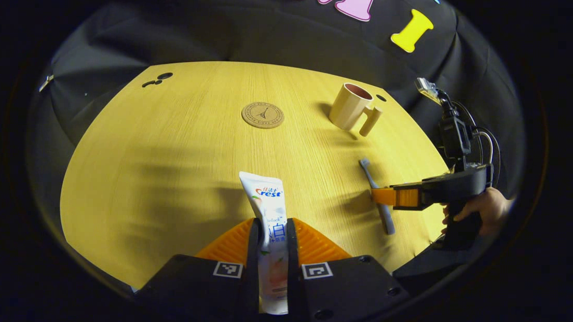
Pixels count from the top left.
<question>If I stand where the camera is, which way do I move my hand to go from the beige cup at (x=352, y=99) to the toothpaste at (x=262, y=187), right or left?
A: right B: left</question>
<answer>B</answer>
<question>The gripper is over the toothpaste at (x=262, y=187) and must go to the toothbrush at (x=364, y=162). Which way across the image should it move, right or left?
A: right B: left</question>
<answer>A</answer>
